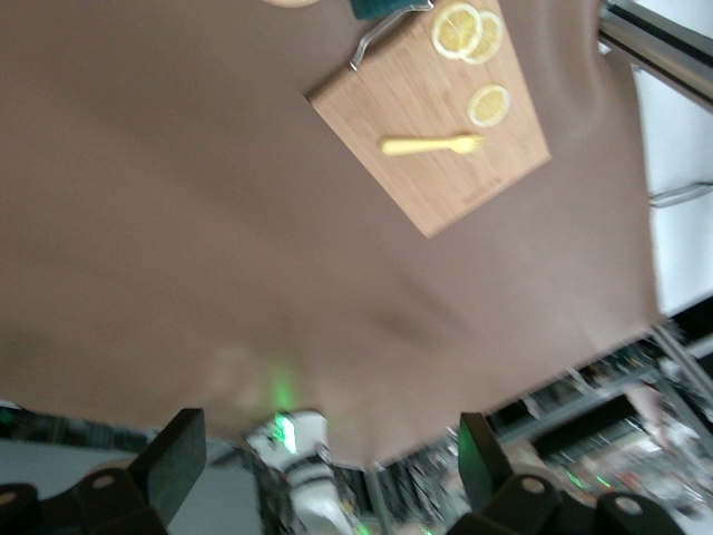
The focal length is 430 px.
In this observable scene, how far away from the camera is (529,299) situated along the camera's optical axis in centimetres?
104.9

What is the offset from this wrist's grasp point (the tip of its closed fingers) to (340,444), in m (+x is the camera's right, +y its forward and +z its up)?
(-0.055, 1.278, -0.513)

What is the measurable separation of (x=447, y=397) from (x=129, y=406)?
911 millimetres

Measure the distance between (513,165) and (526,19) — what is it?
0.221 m

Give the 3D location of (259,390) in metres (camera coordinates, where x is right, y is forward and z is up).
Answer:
(-0.239, 1.020, -0.280)

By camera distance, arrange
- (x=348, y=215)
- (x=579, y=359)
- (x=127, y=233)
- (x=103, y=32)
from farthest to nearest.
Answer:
(x=579, y=359), (x=348, y=215), (x=127, y=233), (x=103, y=32)

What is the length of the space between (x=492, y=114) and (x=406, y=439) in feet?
4.259

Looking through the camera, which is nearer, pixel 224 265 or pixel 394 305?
pixel 224 265

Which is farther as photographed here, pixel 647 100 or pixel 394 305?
pixel 394 305

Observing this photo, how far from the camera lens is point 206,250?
25.75 inches

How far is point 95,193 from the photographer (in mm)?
535

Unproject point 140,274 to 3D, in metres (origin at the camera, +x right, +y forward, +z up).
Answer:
(-0.333, 0.654, -0.004)

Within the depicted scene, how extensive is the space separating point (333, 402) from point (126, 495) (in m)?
1.121

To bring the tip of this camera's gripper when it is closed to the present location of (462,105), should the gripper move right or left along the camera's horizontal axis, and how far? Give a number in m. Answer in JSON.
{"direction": "right", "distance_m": 0.148}

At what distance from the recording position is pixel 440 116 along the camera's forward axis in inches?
22.88

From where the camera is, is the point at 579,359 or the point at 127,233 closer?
the point at 127,233

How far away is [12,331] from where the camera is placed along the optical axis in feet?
2.196

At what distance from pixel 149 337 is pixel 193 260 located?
8.25 inches

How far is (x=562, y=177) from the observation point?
0.753 m

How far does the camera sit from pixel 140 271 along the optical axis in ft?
2.132

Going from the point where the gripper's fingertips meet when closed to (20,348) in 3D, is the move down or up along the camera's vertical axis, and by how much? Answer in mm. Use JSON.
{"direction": "down", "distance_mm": 62}

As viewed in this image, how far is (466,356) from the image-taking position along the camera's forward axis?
119.3cm

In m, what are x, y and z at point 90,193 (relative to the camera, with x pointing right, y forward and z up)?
(-0.336, 0.534, 0.098)

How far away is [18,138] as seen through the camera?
465 mm

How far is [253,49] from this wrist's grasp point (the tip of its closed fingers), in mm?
438

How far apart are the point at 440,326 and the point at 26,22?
0.881 meters

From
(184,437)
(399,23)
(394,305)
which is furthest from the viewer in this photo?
(394,305)
